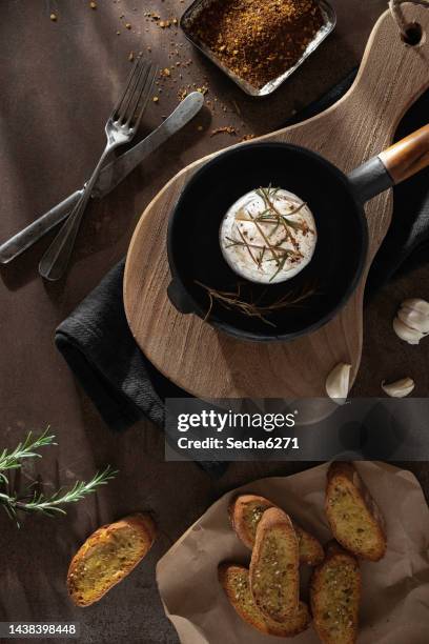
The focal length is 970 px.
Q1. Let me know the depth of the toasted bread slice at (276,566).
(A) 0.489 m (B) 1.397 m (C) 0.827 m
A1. C

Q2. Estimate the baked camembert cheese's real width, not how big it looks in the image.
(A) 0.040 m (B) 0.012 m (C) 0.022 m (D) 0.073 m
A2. D

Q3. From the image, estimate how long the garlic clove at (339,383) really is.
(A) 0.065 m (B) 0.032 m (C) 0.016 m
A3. B

